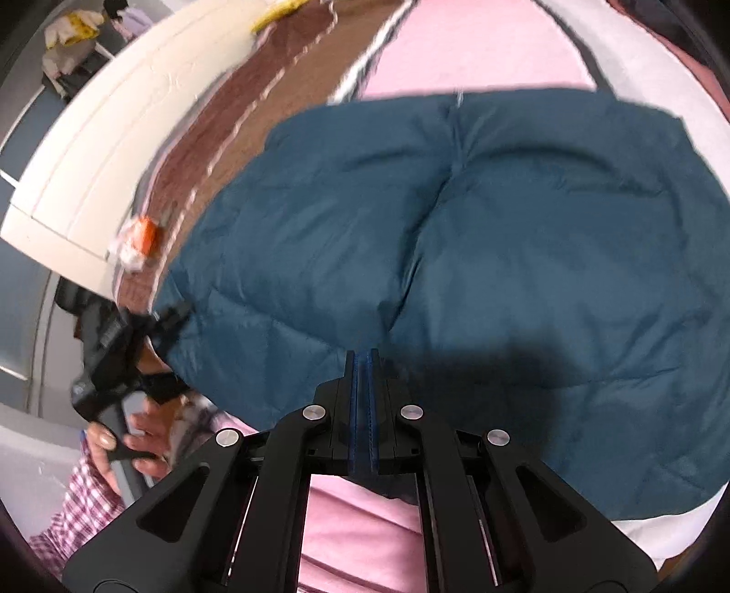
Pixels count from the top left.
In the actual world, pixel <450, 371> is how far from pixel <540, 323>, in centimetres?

6 cm

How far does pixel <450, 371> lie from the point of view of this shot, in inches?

6 in

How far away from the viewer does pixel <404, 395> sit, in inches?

4 in

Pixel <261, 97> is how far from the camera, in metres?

0.59 m

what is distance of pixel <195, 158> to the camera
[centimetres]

59 cm

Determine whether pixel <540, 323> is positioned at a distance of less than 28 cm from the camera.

Yes

